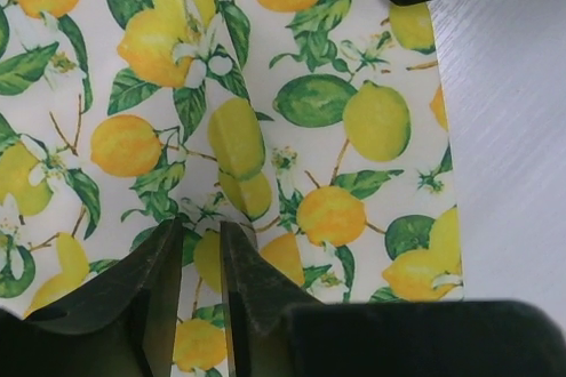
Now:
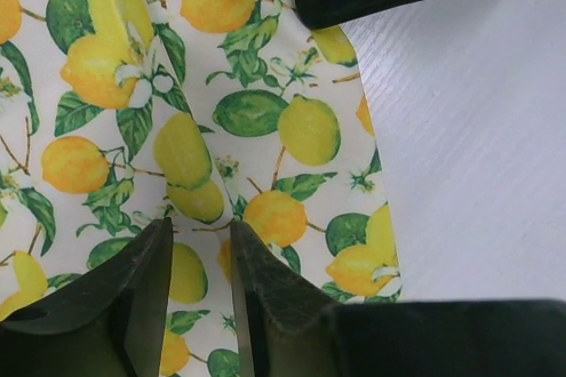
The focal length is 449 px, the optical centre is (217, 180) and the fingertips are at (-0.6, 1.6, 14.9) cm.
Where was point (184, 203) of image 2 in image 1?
[233, 194]
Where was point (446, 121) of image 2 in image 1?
[529, 121]
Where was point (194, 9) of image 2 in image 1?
out of view
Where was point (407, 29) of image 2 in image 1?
[495, 16]
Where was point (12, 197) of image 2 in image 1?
[58, 177]
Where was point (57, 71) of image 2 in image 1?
[114, 47]
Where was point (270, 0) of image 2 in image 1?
out of view
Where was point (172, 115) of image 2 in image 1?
[227, 100]
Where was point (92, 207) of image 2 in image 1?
[139, 191]
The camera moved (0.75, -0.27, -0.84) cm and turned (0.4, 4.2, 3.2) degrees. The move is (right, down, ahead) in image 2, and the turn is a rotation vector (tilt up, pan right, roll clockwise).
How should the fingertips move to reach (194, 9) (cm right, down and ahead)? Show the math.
Match in image 1: out of view, so can't triangulate
Depth ≈ 14.1 cm
Right of the camera = (x − centre x) × depth ÷ focal length = (194 − 217) × 14.1 ÷ 449 = -0.7 cm
Down from the camera = (y − centre y) × depth ÷ focal length = (9 − 180) × 14.1 ÷ 449 = -5.4 cm
Offset = (right, down, depth) − fingertips = (-0.7, -5.4, 14.1) − (-0.6, 1.6, 14.9) = (-0.1, -7.0, -0.8) cm
Between the fingers? no
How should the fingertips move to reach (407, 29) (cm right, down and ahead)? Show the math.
Match in image 1: (495, 16)
Lens distortion: small
With the camera's turn undone = (495, 16) rotated by (-0.4, -4.2, -3.2) degrees = (442, 12)
Shift in x = 442 − 407 = 35 px
Pixels from centre = 442 − 217 = 225 px
Depth = (focal length × move right − pixels from centre × move ahead) ÷ shift = (449 × 0.75 − 225 × (-0.84)) ÷ 35 = (336.75 − (-189)) ÷ 35 = 525.75 ÷ 35 = 15.0 cm
Right of the camera = (x − centre x) × depth ÷ focal length = (407 − 217) × 15.0 ÷ 449 = 6.3 cm
Down from the camera = (y − centre y) × depth ÷ focal length = (29 − 180) × 15.0 ÷ 449 = -5.0 cm
Offset = (right, down, depth) − fingertips = (6.3, -5.0, 15.0) − (-0.6, 1.6, 14.9) = (6.9, -6.6, 0.1) cm
Between the fingers? no
